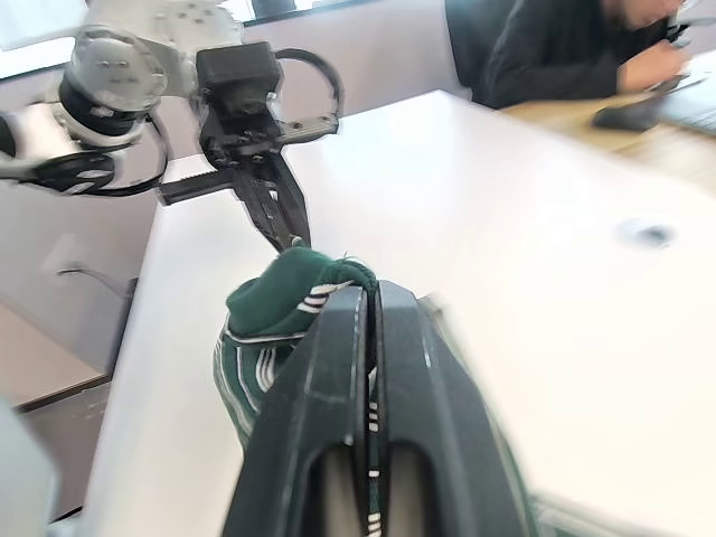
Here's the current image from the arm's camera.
From the viewpoint, the surface at (144, 33) is farther than the surface at (242, 316) by approximately 11.6 cm.
The vector from the surface at (266, 90) to the surface at (627, 440) has a length of 33.9 cm.
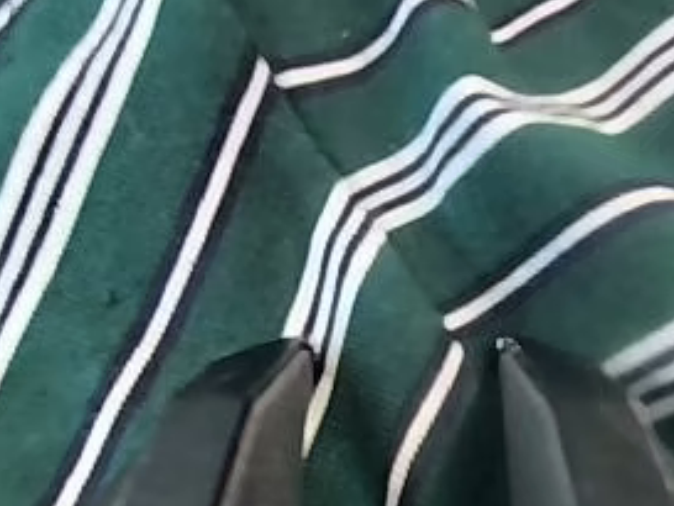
From the viewpoint, the surface at (35, 30) is farther than the surface at (514, 359) by approximately 3.2 cm.
The vector from the surface at (35, 30) to the surface at (265, 401) has a length of 7.1 cm.
